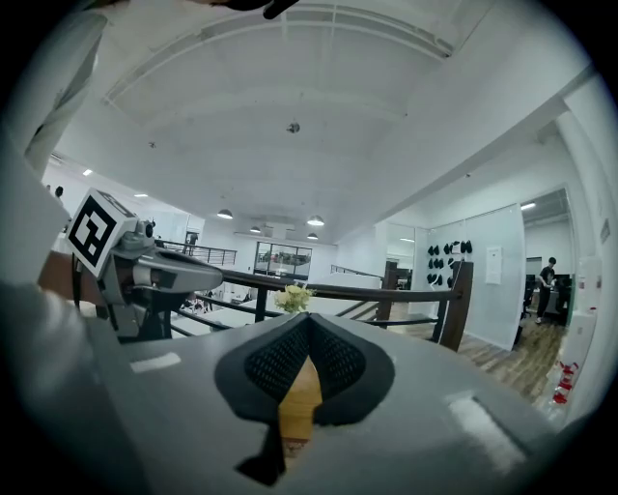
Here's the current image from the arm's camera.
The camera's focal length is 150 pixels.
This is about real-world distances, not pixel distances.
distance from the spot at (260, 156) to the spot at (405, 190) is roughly 3.18 m
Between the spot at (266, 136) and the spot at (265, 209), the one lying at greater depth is the spot at (265, 209).
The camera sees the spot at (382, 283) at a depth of 2.46 m.
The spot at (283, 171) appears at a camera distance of 3.64 m.
